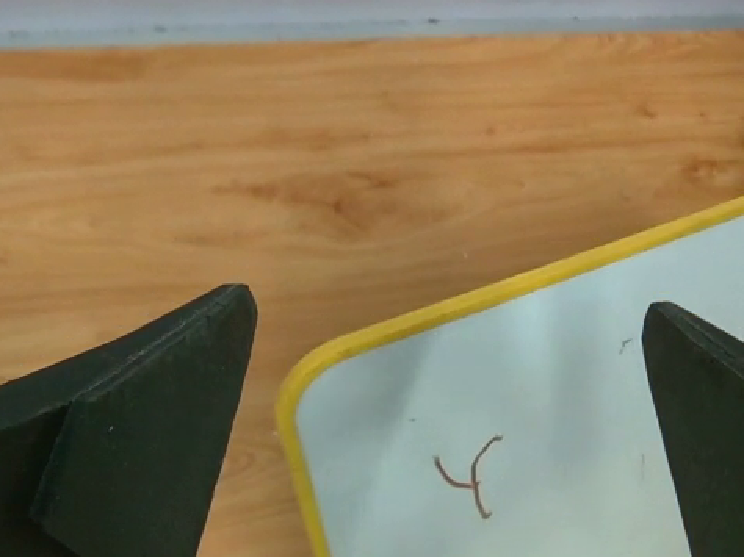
How big is the sideways gap from the hand to the whiteboard at pixel (x=503, y=371), and which way (cm)? Format: JSON Count right as positive.
Answer:
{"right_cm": 2.0}
From the tips of the fingers, how far forward along the approach axis is the whiteboard at pixel (x=503, y=371) (cm)? Format: JSON
Answer:
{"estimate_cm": 3.6}
